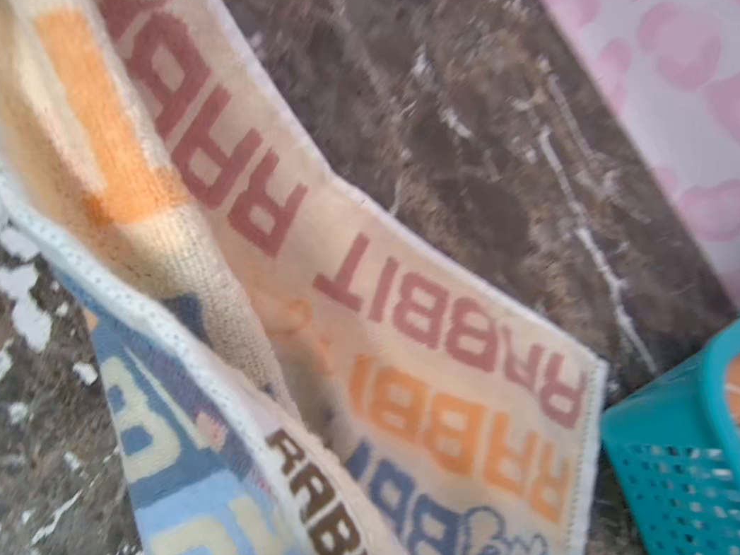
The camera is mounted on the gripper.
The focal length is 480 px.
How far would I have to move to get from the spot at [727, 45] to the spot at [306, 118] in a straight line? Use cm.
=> 35.2 centimeters
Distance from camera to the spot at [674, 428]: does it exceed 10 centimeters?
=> yep
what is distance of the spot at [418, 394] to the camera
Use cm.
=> 28.2 centimeters
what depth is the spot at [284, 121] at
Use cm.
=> 29.2 centimeters
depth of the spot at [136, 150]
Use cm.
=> 11.8 centimeters
